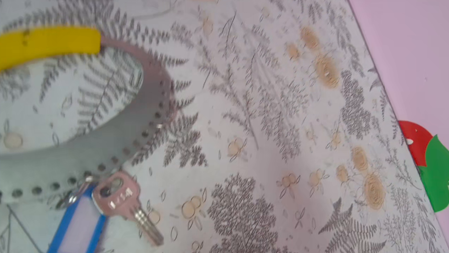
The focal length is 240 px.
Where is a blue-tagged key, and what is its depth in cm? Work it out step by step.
Pixel: (80, 227)
Edges: (59, 226), (97, 243)
Apparent span = √((97 - 59)² + (243 - 226)²) = 42 px
Real span ≈ 2.2 cm
Distance = focal length × real span / apparent span = 240 × 2.2 / 42 = 12.6 cm
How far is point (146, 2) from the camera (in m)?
0.189
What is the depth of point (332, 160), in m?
0.261
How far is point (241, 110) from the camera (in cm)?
21.4
